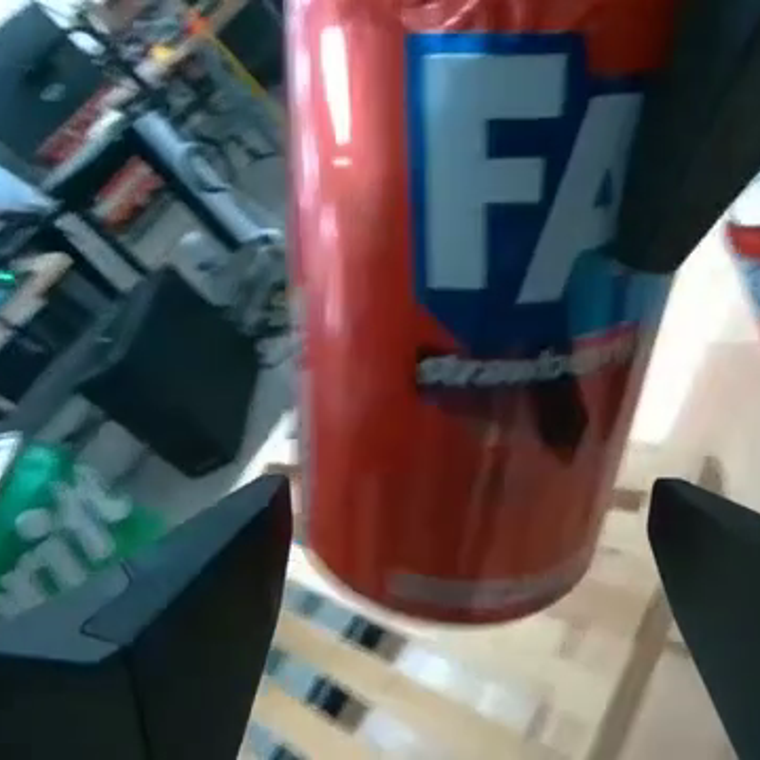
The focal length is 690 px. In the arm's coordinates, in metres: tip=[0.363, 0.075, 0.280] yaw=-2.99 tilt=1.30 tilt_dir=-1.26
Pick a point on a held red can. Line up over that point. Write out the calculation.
Held red can: pixel (467, 298)
Where the gripper would land: (472, 505)
Gap right in the picture ≈ 0.015 m
Gap up in the picture ≈ 0.006 m
Picture right, in the arm's axes = (cos(yaw), sin(yaw)) = (cos(-2.99), sin(-2.99)) = (-0.989, -0.151)
Picture up, in the arm's axes = (-sin(yaw), cos(yaw)) = (0.151, -0.989)
Move = gap right × picture right + gap up × picture up = 0.015 × (-0.989, -0.151) + 0.006 × (0.151, -0.989) = (-0.014, -0.008) m
Goal = tip + move = (0.363, 0.075) + (-0.014, -0.008) = (0.349, 0.067) m
Length of the move = √((-0.014)² + (-0.008)²) = 0.016 m
Lined up already (within 0.02 m)? 0.016 < 0.02, so yes
